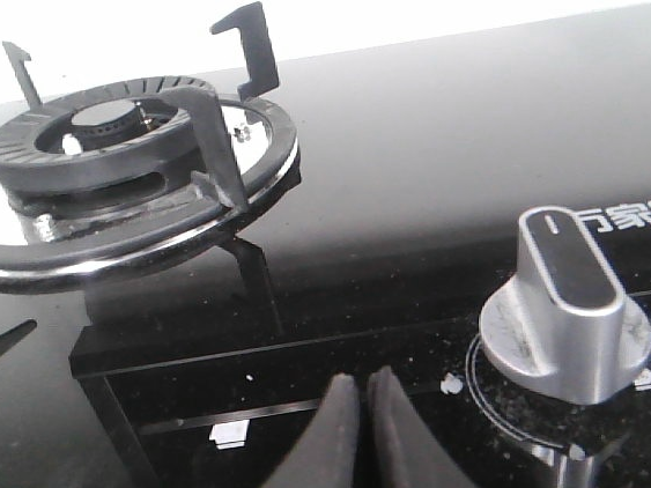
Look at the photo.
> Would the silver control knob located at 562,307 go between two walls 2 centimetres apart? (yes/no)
no
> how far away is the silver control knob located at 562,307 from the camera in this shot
~12.8 centimetres
